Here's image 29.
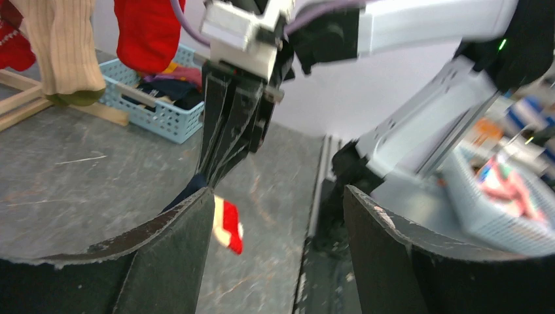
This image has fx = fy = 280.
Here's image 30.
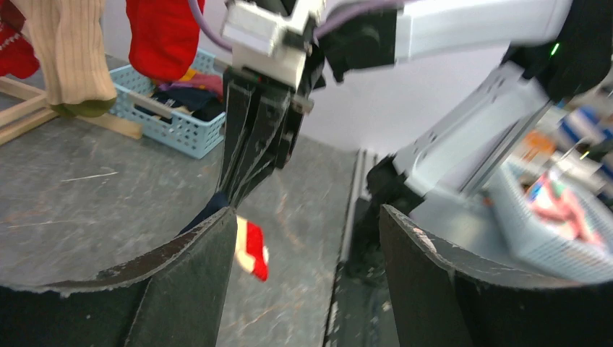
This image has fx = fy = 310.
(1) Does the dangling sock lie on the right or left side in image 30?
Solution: left
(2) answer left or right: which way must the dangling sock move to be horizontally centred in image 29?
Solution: right
